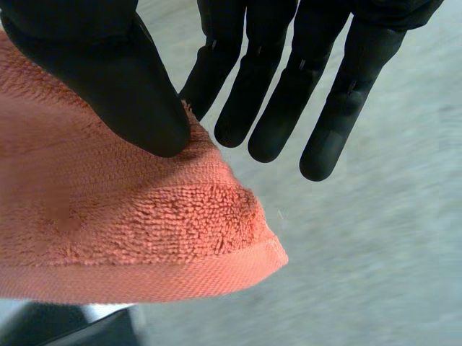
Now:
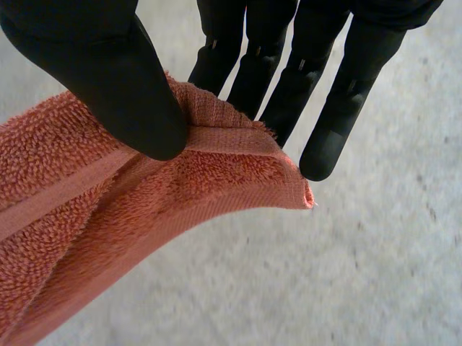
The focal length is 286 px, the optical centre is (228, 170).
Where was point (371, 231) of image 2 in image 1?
[373, 147]
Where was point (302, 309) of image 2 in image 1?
[291, 195]
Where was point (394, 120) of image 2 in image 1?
[442, 44]
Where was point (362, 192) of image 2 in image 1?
[378, 111]
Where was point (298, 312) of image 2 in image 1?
[287, 196]
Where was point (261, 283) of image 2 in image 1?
[262, 167]
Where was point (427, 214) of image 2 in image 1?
[435, 145]
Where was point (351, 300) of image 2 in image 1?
[335, 199]
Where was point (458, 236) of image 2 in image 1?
[457, 170]
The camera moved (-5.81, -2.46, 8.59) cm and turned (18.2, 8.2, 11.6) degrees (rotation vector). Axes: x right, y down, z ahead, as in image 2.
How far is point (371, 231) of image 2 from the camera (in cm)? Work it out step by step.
Same point in image 1: (373, 147)
Lens distortion: small
With the camera's turn undone = (373, 147) rotated by (-18.2, -8.2, -11.6) degrees = (328, 214)
Parallax in x = 328 - 371 = -43 px
Pixels from centre = 328 - 228 = 100 px
Depth = (focal length · move right - pixels from centre · move ahead) / parallax = (286 · (-5.81) - 100 · 8.59) / (-43) = (-1661.66 - 859) / (-43) = -2520.66 / (-43) = 58.6 cm
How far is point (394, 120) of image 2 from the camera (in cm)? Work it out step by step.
Same point in image 1: (442, 44)
Lens distortion: small
With the camera's turn undone = (442, 44) rotated by (-18.2, -8.2, -11.6) degrees = (352, 118)
Parallax in x = 352 - 394 = -42 px
Pixels from centre = 352 - 228 = 124 px
Depth = (focal length · move right - pixels from centre · move ahead) / parallax = (286 · (-5.81) - 124 · 8.59) / (-42) = (-1661.66 - 1065.16) / (-42) = -2726.82 / (-42) = 64.9 cm
